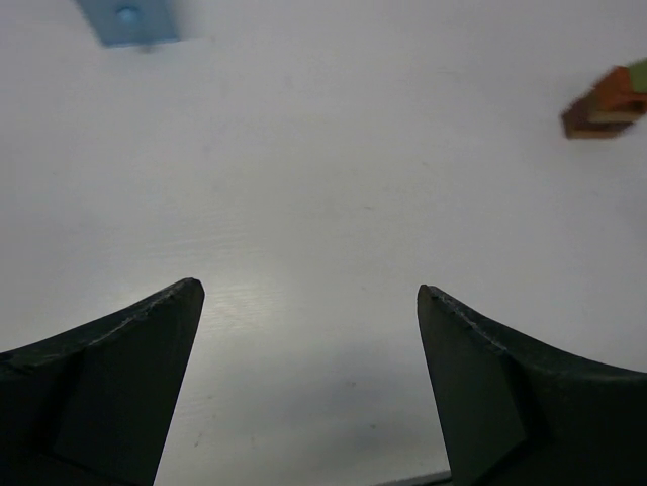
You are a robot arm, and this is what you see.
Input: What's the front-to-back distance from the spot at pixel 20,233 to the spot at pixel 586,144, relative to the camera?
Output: 3.8 inches
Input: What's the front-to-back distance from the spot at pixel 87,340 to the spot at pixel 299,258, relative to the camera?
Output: 10.8 inches
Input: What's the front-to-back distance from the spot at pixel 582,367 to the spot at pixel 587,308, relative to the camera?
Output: 12.4 inches
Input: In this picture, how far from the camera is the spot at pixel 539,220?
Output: 15.8 inches
